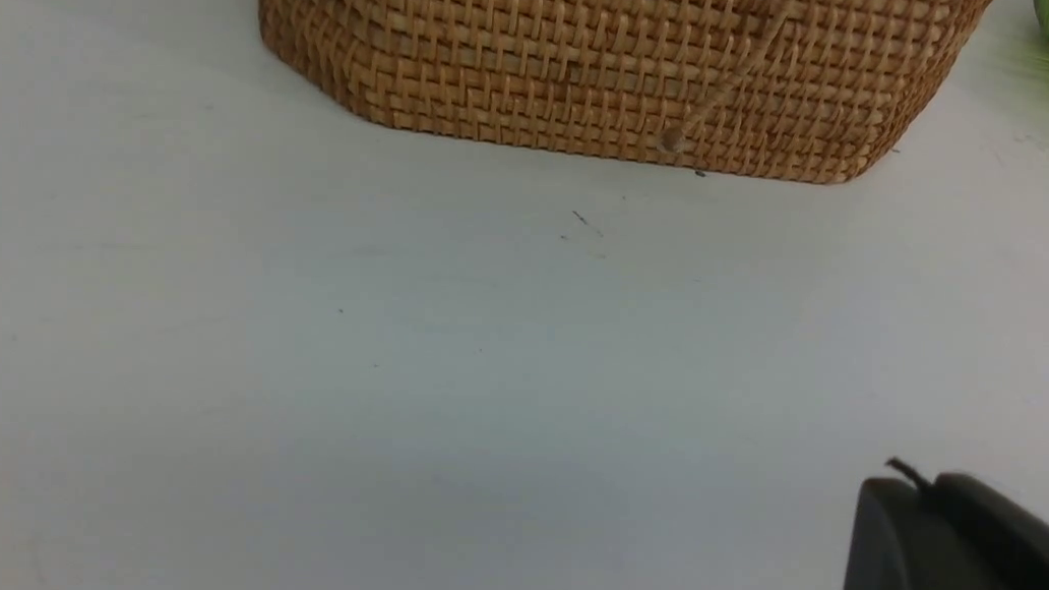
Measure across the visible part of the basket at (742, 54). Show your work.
True span ≈ 23.1 cm
Opposite edges: (281, 58), (953, 58)
Span in the image = 953 − 281 = 672 px
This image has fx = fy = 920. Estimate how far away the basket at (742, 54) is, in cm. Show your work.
Distance from the camera = focal length × true span / span in the image = 920 × 23.1 / 672 = 31.6 cm
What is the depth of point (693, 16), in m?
0.29
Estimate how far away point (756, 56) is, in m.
0.29
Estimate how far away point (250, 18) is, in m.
0.34
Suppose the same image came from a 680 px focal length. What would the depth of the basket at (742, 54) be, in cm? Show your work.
Distance from the camera = focal length × true span / span in the image = 680 × 23.1 / 672 = 23.4 cm
